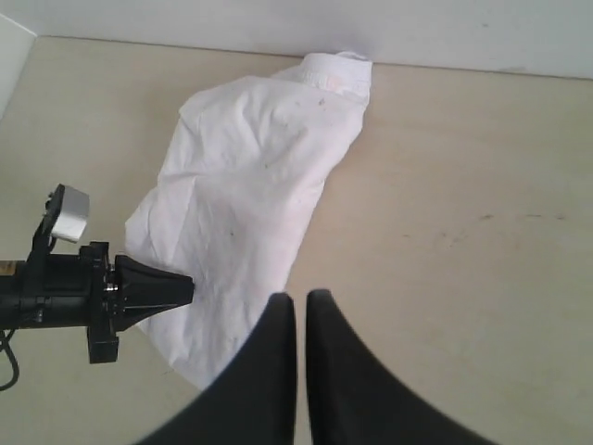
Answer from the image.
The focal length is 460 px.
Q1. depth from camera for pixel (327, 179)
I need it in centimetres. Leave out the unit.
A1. 43.7

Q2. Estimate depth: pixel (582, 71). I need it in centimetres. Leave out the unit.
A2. 33.4

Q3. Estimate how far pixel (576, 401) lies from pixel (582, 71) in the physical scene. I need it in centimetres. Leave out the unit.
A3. 22.8

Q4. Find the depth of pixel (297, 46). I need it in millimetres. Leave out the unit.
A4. 467

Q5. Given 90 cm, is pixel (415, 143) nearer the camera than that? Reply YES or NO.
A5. YES.

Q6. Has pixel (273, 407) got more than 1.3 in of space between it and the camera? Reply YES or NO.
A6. YES.

